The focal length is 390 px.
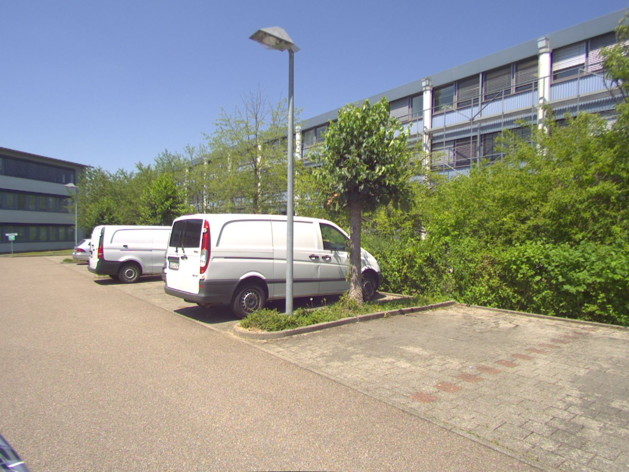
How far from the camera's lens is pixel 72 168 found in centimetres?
4485

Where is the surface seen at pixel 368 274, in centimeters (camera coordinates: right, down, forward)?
(97, 69, 726)

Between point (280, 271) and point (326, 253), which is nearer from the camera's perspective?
point (280, 271)

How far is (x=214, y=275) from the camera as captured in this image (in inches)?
254

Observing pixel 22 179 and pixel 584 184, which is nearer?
pixel 584 184

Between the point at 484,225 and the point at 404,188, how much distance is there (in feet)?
13.8

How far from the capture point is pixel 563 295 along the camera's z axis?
741 cm

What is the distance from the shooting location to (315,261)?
791cm

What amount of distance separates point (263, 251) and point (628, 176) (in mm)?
7321

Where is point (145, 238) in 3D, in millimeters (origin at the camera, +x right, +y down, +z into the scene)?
(-5648, 68, 12838)

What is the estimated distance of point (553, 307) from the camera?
7.54 meters

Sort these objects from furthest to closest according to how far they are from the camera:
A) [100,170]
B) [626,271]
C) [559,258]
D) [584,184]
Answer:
[100,170]
[584,184]
[559,258]
[626,271]

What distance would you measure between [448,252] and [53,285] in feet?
39.8

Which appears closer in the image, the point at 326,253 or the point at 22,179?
the point at 326,253

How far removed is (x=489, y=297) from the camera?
27.1 ft

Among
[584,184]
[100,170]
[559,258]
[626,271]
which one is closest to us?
[626,271]

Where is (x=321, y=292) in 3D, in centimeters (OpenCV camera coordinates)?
(14, 112, 807)

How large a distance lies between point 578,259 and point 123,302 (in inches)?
362

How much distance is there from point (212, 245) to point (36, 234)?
43872 mm

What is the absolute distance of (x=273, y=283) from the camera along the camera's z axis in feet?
23.5

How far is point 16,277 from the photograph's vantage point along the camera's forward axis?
15673mm

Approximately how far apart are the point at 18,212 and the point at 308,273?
42.5 meters

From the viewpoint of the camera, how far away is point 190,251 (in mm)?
6757
